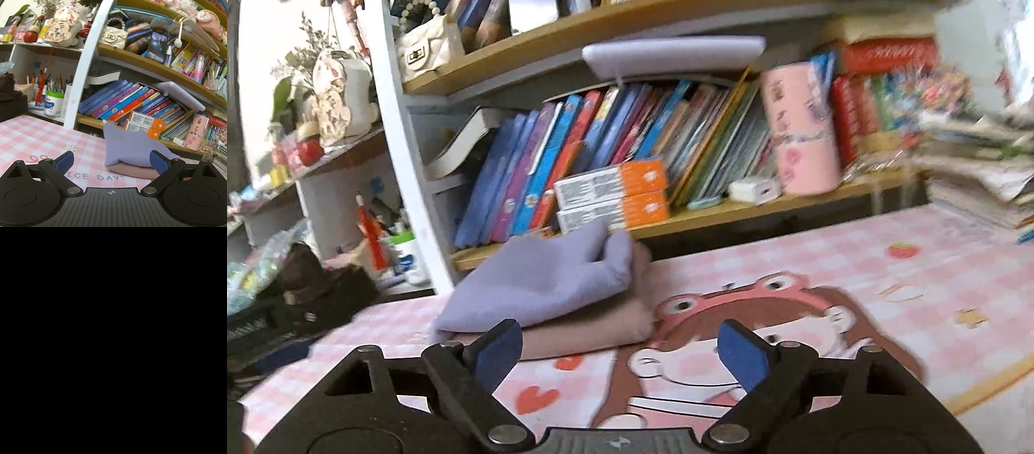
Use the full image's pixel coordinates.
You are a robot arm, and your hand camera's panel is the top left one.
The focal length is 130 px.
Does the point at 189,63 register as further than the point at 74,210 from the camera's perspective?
Yes

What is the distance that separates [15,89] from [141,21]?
612mm

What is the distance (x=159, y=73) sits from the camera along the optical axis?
521 millimetres

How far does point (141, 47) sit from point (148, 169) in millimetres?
455

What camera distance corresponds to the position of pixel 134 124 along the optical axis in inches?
18.92

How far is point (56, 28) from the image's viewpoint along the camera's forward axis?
1.250ft

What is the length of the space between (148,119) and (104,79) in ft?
0.731

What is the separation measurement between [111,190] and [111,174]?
216 millimetres

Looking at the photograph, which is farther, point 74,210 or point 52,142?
point 52,142

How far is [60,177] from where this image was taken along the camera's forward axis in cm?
6.8

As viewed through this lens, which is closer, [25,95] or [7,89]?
[7,89]

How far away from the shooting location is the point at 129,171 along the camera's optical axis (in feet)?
0.844

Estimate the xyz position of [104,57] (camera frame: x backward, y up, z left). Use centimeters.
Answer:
(-53.5, 24.6, 3.9)

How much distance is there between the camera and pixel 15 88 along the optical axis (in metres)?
0.451

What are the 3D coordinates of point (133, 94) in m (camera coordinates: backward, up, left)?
(-0.522, 0.076, -0.081)

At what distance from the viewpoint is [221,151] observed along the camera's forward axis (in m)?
0.468

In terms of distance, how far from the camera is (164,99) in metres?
0.526
